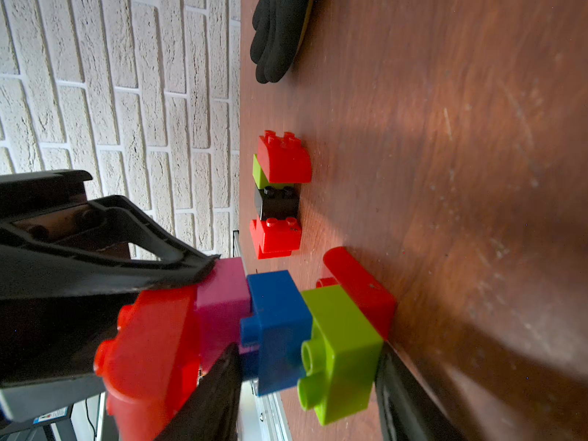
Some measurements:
- If you slide a sheet of paper up over the printed photo from its bottom edge, which of the black glove at pixel (279, 20) or the lego at pixel (277, 328) gets hidden first?
= the lego
- Scanning the photo from top to bottom, which of the black glove at pixel (279, 20) or the lego at pixel (277, 328) would you reach last?
= the lego
- In 'the black glove at pixel (279, 20) is ___ the camera than the lime green brick at pixel (340, 351)', which phrase, farther from or closer to, would make the sentence right?
= farther from
